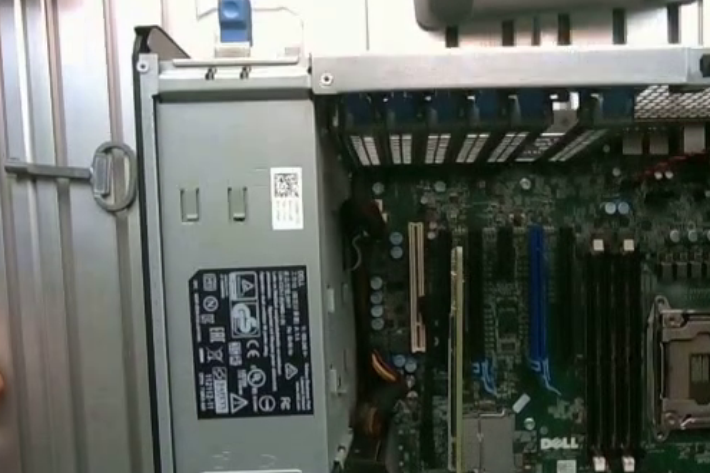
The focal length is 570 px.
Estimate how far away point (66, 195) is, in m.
0.393
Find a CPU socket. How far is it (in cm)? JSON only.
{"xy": [700, 350], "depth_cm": 39.2}
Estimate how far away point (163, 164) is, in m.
0.235
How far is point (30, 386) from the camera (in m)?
0.399
